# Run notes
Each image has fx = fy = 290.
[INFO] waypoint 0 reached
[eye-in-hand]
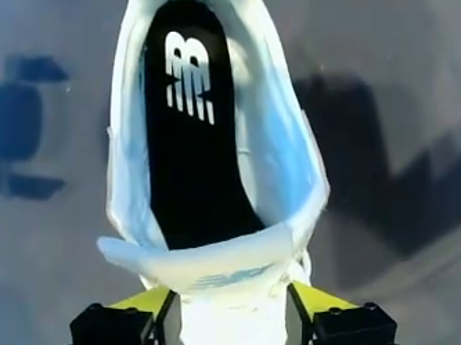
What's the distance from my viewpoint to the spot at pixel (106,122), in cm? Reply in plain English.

It's about 21.7 cm away.

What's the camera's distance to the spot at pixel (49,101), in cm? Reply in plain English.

Maybe 21.3 cm.

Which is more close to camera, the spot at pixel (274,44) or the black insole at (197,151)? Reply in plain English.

The nearer one is the spot at pixel (274,44).

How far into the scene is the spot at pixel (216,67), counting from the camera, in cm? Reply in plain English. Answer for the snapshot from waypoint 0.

I'd estimate 17.3 cm.

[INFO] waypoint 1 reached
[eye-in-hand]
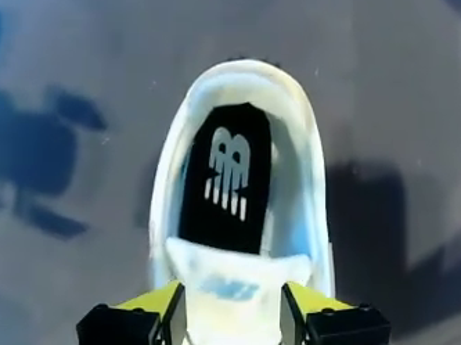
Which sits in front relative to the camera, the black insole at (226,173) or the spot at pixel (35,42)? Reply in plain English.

the black insole at (226,173)

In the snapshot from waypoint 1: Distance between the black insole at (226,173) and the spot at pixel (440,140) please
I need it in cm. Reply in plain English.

About 19.8 cm.

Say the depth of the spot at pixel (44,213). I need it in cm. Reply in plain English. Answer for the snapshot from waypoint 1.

The spot at pixel (44,213) sits about 23.7 cm away.

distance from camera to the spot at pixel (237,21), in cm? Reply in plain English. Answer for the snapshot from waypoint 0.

It's about 13.3 cm away.

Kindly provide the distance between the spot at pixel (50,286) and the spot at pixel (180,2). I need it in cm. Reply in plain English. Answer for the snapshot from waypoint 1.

It's about 29.9 cm.

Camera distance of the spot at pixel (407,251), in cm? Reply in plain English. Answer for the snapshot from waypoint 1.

Close to 21.8 cm.

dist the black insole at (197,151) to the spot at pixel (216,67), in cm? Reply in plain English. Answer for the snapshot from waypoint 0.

Straight line: 5.4 cm.

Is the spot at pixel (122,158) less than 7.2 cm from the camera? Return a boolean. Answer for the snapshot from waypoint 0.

false

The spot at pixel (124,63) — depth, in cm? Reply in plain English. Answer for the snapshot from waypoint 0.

Roughly 12.9 cm.

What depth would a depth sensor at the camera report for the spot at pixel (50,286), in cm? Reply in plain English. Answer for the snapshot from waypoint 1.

23.9 cm, roughly.

